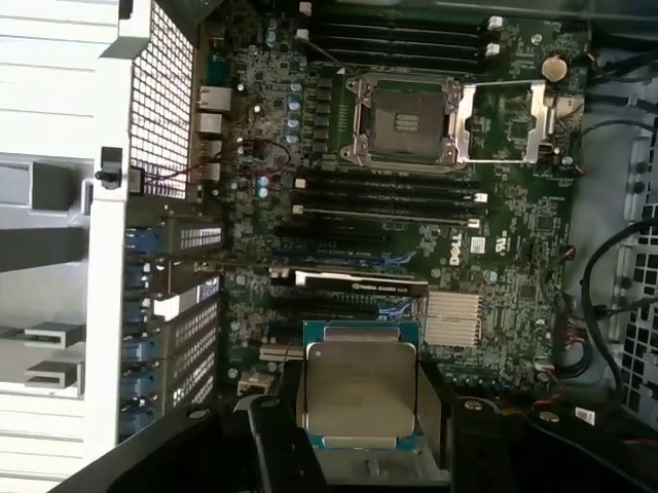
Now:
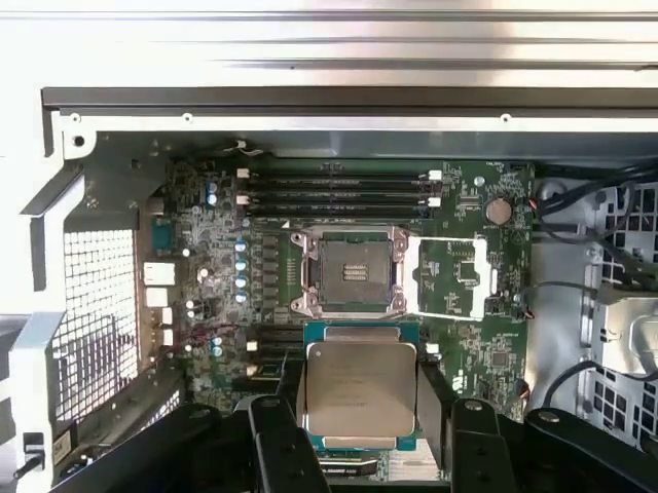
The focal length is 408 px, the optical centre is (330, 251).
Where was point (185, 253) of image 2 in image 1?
[240, 88]
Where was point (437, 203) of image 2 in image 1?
[496, 50]
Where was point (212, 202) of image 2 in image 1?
[270, 41]
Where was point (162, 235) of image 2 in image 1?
[218, 71]
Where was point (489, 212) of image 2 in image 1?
[545, 68]
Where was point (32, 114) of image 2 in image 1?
out of view
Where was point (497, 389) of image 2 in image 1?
[539, 254]
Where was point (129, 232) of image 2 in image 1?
[190, 46]
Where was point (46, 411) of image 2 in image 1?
[127, 127]
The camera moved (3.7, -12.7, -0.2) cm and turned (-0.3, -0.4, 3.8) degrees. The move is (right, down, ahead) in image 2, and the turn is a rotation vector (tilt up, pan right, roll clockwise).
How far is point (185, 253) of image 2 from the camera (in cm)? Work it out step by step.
Same point in image 1: (240, 88)
Lens distortion: small
Corrected for the turn = (240, 88) rotated by (0.3, 0.4, -3.8) degrees = (232, 92)
Shift in y = 92 - 253 = -161 px
Pixels from centre = 92 - 251 = -159 px
Depth = (focal length · move down - pixels from centre · move ahead) / shift = (408 · (-12.7) - (-159) · (-0.2)) / (-161) = (-5181.6 - 31.8) / (-161) = -5213.4 / (-161) = 32.4 cm
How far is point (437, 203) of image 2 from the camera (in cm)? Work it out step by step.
Same point in image 1: (496, 50)
Lens distortion: small
Corrected for the turn = (496, 50) rotated by (0.3, 0.4, -3.8) degrees = (486, 36)
Shift in y = 36 - 203 = -167 px
Pixels from centre = 36 - 251 = -215 px
Depth = (focal length · move down - pixels from centre · move ahead) / shift = (408 · (-12.7) - (-215) · (-0.2)) / (-167) = (-5181.6 - 43) / (-167) = -5224.6 / (-167) = 31.3 cm
